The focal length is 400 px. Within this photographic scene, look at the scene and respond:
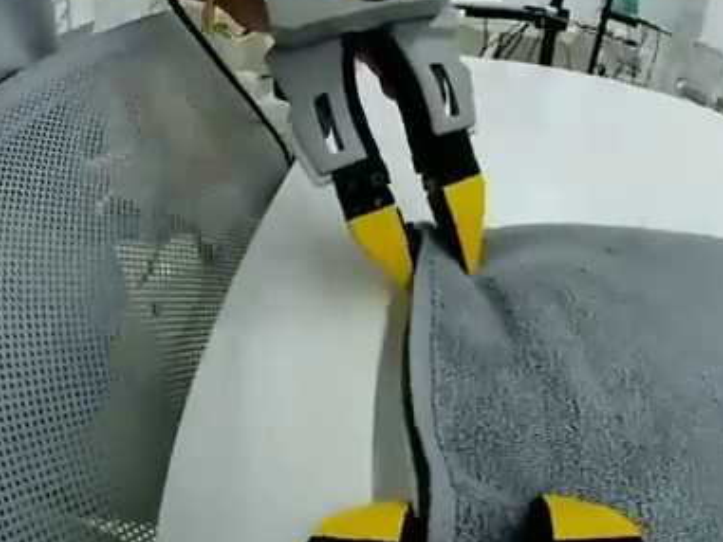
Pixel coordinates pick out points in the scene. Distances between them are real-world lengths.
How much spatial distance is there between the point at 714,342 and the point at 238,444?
0.216 metres

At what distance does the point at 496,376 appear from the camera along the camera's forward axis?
5.41 inches

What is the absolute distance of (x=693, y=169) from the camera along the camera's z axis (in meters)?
0.314

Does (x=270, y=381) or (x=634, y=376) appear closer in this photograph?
(x=634, y=376)

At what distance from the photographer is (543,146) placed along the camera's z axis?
327 mm

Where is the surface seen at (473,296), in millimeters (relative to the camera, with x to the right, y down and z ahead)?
(48, 11, 168)

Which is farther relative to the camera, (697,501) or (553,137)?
(553,137)

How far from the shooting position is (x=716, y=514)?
0.252ft

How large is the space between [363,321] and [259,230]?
0.105 meters

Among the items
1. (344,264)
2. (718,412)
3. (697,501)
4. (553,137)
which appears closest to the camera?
(697,501)

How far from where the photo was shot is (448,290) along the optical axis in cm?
16.8

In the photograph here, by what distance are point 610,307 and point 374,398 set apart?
0.113 m

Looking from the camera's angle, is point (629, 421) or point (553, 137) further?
point (553, 137)

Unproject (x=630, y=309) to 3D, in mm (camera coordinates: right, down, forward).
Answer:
(123, 15, 155)

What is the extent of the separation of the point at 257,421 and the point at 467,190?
0.132 meters

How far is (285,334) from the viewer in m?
0.180

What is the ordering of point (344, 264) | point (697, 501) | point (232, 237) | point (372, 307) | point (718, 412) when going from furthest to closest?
point (232, 237)
point (344, 264)
point (372, 307)
point (718, 412)
point (697, 501)

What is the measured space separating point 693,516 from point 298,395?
6.09 inches

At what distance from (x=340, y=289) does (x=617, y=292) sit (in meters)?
0.135

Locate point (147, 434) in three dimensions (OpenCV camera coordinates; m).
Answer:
(-0.094, 0.062, 0.142)

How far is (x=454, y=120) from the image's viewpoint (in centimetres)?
16.8

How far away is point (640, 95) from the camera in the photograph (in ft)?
1.844

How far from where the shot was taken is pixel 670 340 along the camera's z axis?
0.138 metres
